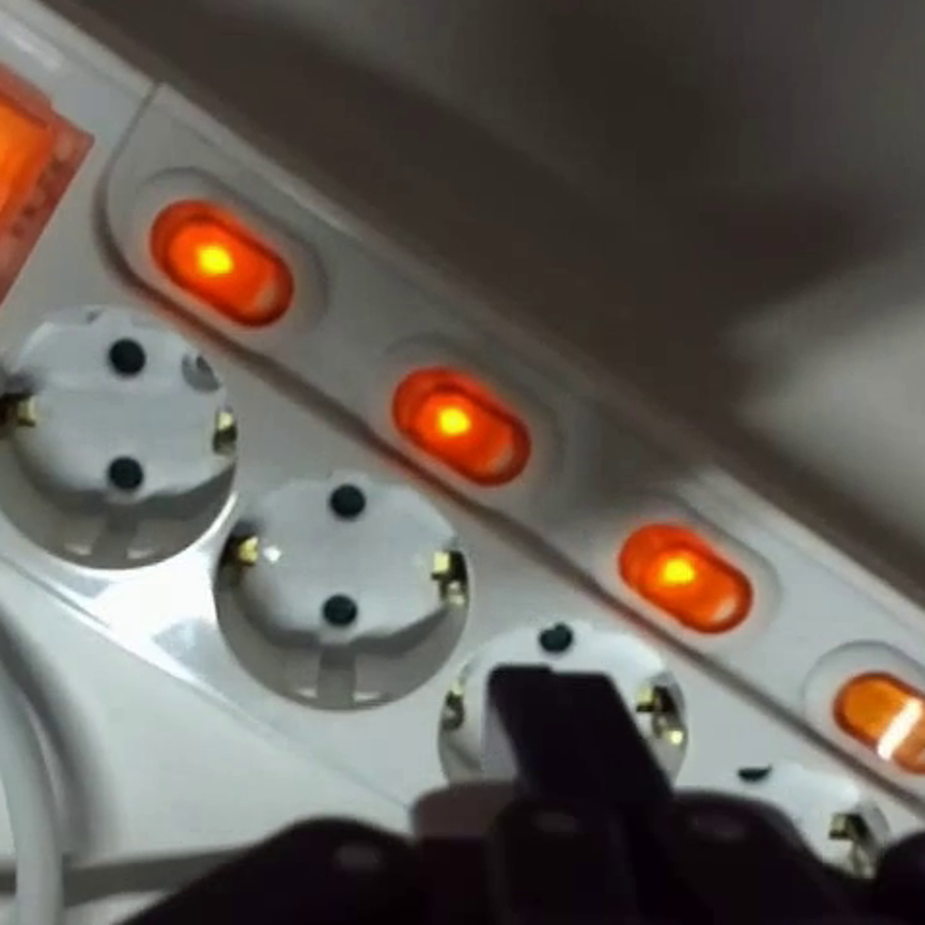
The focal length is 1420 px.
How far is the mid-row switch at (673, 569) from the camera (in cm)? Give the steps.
True size: about 2.3 cm
Opposite edges: (627, 535), (744, 622)
Size in the image = sqrt((744 - 627)^2 + (622 - 535)^2) = 146 px
Distance from the camera = focal length * true size / size in the image = 1420 * 2.3 / 146 = 22.4 cm
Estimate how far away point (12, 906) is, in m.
0.28
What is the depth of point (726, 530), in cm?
21.5
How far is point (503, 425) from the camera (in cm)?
21.0
